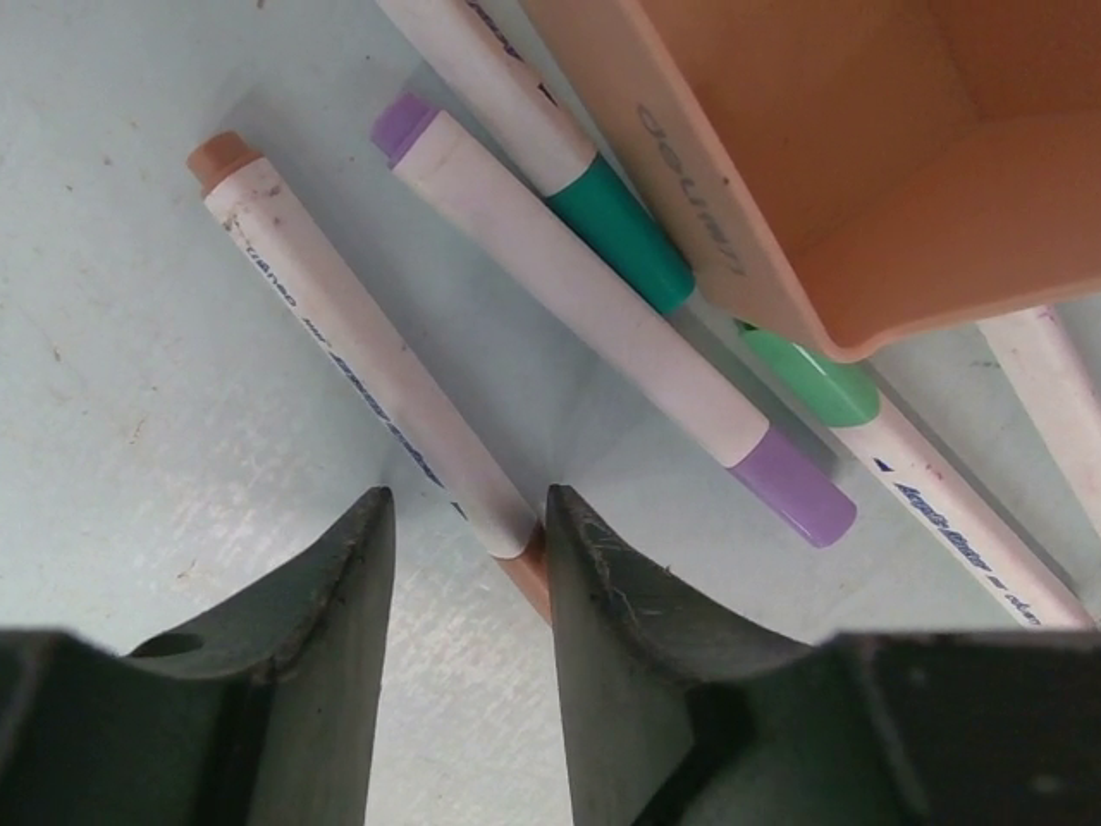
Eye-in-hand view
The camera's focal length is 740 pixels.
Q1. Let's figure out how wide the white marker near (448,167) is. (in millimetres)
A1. 12mm

